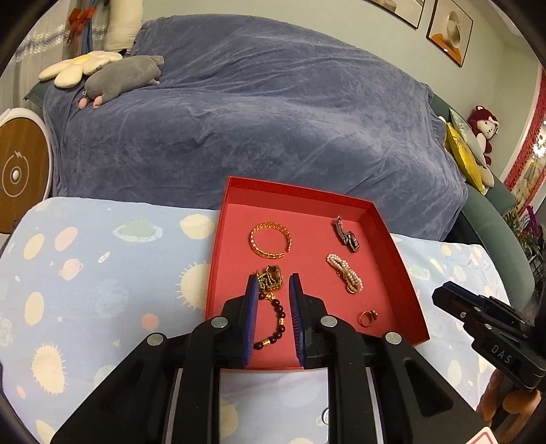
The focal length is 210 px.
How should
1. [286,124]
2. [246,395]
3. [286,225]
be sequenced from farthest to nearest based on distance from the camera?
1. [286,124]
2. [286,225]
3. [246,395]

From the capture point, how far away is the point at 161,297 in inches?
7.78

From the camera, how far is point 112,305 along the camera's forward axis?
0.171 meters

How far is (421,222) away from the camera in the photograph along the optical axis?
87.6cm

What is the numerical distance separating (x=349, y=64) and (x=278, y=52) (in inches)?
16.64

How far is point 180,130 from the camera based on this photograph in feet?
2.005

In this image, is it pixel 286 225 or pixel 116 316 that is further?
pixel 286 225

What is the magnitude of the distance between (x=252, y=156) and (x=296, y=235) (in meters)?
0.473

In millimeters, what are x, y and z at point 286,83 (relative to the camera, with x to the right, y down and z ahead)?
(58, -708, 852)

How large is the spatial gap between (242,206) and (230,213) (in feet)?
0.081

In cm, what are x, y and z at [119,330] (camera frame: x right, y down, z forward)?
(-16.0, 10.4, 15.7)

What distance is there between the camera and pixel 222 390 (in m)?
0.149

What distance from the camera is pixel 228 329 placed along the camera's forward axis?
2.93 inches

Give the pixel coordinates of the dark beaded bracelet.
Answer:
(273,323)

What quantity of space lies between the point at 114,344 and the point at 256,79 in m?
1.085

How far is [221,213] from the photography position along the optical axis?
23.9 cm

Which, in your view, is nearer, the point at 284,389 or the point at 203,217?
the point at 284,389

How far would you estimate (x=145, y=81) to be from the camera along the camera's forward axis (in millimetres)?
700
